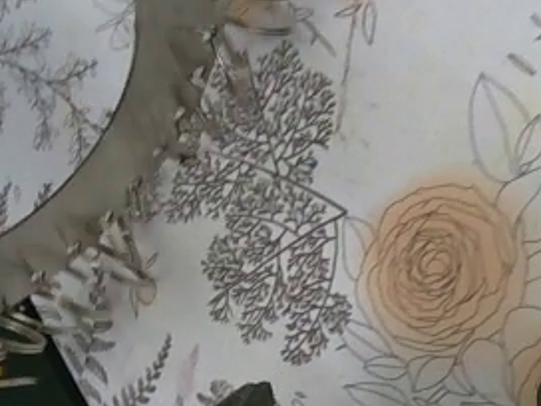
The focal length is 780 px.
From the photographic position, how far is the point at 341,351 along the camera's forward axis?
185mm

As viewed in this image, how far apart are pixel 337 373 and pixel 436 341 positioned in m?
0.027

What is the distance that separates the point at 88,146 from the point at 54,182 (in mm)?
18

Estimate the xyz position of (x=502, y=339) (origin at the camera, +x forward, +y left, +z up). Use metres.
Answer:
(0.161, -0.049, -0.029)

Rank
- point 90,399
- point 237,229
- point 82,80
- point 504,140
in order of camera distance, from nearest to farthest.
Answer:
point 504,140
point 237,229
point 90,399
point 82,80

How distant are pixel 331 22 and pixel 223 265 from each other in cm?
6.8

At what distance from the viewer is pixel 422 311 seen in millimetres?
174

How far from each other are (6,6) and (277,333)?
161 mm

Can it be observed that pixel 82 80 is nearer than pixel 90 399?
No

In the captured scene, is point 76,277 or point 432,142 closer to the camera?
point 432,142

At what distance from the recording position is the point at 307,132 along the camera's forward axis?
0.203 metres

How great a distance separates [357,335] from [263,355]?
2.8 centimetres

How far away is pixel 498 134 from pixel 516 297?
0.037 m

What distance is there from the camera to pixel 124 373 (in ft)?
0.747

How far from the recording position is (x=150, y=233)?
23.1 centimetres

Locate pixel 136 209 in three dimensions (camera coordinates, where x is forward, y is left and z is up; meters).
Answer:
(0.232, 0.037, -0.003)

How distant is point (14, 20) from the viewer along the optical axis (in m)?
0.286

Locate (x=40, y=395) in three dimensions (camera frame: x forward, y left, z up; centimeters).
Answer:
(25.1, 7.0, -6.0)

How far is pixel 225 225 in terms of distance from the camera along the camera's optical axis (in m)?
0.214

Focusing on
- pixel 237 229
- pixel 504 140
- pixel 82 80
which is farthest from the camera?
pixel 82 80

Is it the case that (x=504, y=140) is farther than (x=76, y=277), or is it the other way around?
(x=76, y=277)

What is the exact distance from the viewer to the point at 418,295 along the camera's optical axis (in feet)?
0.575

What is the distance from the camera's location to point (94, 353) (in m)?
0.236
